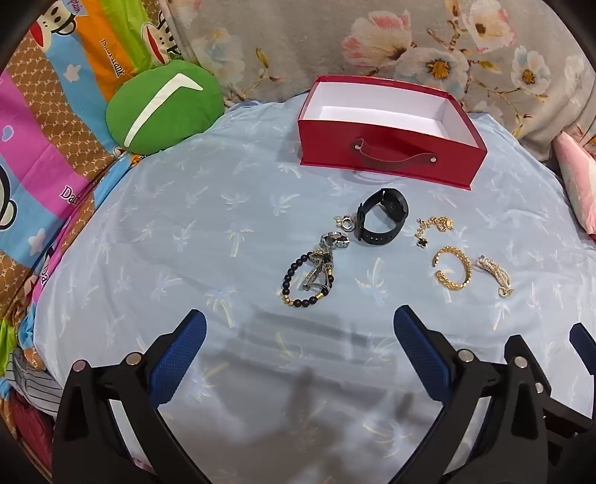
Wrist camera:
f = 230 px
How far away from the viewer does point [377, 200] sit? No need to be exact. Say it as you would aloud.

three hundred four millimetres

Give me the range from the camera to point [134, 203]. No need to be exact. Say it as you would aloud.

three hundred seventy-nine millimetres

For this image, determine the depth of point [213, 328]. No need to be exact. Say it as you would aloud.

two hundred twenty-two millimetres

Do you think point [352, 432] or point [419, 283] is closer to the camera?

point [352, 432]

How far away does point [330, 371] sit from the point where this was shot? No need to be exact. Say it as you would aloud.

one hundred eighty-eight millimetres

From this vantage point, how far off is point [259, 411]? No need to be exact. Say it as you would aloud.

one hundred sixty-seven millimetres

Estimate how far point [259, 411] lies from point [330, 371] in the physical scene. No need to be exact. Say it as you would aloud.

seventy-eight millimetres

